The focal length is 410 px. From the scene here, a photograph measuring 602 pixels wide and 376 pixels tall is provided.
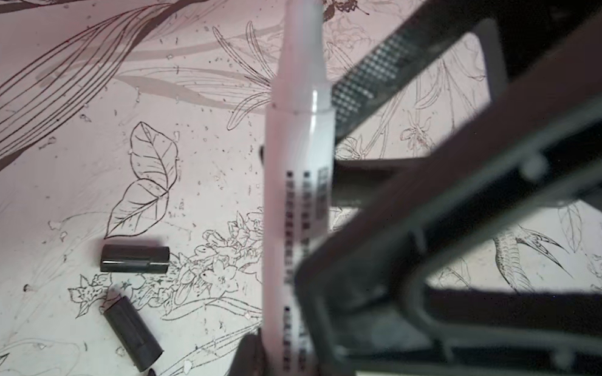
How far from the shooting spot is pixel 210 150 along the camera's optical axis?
0.870 ft

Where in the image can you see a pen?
(294, 149)

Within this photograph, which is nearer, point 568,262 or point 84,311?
point 84,311

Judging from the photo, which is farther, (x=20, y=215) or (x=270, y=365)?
(x=20, y=215)

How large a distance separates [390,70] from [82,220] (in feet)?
0.642

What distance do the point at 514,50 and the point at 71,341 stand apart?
22.6cm

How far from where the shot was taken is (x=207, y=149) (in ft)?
0.867

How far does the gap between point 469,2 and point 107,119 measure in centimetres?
21.2

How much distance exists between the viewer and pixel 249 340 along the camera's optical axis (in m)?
0.094

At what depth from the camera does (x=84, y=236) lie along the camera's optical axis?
0.222 m

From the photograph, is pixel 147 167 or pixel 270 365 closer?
pixel 270 365

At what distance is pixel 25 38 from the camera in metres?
0.220

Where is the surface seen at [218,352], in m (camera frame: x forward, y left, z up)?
(0.249, 0.048, -0.086)

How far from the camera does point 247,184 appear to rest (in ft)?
0.902

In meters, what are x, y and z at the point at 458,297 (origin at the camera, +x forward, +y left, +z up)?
(0.061, -0.022, -0.014)

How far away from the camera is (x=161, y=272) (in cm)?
23.0

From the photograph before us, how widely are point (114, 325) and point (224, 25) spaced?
192mm

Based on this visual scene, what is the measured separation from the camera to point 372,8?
1.208 feet
